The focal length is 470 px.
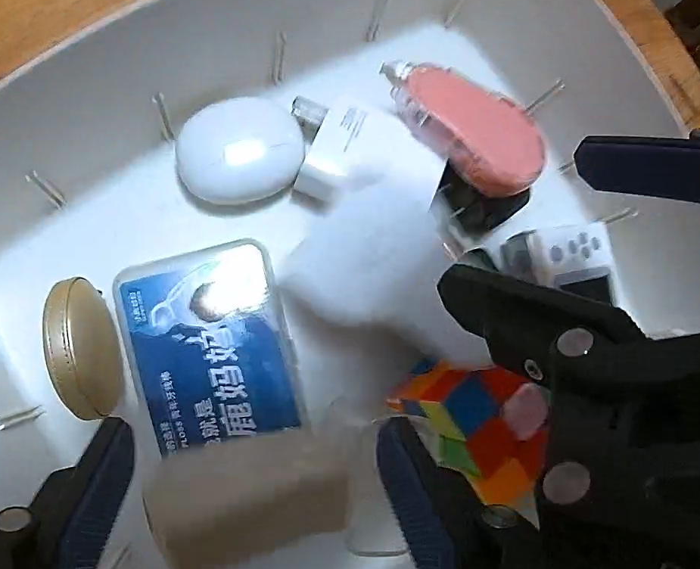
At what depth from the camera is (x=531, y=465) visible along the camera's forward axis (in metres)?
0.153

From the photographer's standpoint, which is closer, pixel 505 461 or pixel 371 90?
pixel 505 461

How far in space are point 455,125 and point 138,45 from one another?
0.122m

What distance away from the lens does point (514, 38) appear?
0.212m

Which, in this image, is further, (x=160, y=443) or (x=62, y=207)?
(x=62, y=207)

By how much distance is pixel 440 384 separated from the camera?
0.525 ft

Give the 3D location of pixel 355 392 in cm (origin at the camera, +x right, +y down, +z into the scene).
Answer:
(0.3, 4.6, 19.6)

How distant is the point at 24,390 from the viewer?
0.159 metres

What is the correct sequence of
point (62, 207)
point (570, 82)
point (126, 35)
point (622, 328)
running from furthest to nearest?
point (570, 82)
point (62, 207)
point (126, 35)
point (622, 328)

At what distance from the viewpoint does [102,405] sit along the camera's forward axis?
5.43 inches

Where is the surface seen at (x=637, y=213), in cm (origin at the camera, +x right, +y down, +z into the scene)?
(15.3, -3.8, 20.8)

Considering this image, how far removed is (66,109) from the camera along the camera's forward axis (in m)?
0.128

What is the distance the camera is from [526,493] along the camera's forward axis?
152 millimetres

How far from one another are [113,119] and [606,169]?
0.571 ft

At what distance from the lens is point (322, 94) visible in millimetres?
211

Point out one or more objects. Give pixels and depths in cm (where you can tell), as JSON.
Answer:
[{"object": "blue box", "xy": [210, 346], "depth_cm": 15.3}, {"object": "blurred beige block", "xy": [251, 505]}, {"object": "gold tin", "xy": [81, 346], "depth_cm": 13.0}]

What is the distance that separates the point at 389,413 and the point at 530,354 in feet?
0.389

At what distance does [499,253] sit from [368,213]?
82 mm
